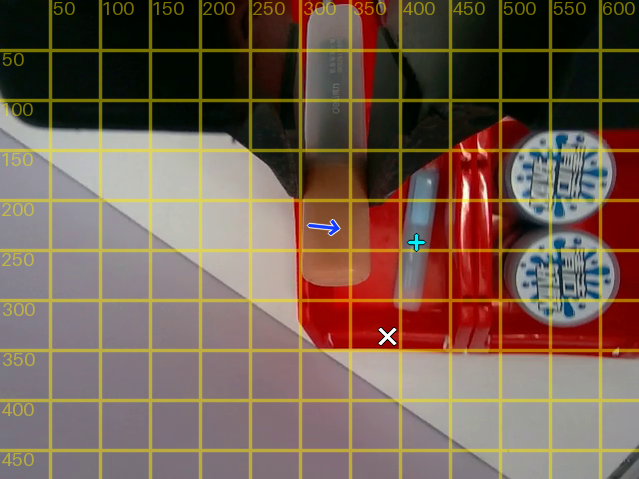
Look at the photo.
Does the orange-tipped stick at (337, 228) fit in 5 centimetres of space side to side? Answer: yes
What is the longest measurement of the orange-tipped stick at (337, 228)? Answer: 4.5 centimetres
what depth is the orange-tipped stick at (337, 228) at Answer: 13.7 centimetres
